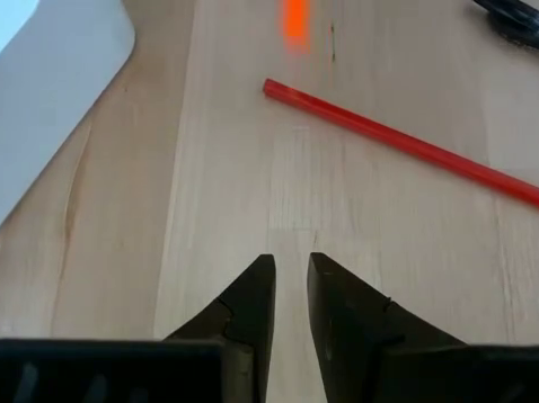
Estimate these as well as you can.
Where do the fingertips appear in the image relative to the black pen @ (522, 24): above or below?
Below.

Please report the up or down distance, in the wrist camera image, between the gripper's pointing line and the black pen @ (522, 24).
Up: 3.0 in.

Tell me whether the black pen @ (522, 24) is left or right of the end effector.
Right.

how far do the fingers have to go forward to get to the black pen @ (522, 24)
About 3.3 in.

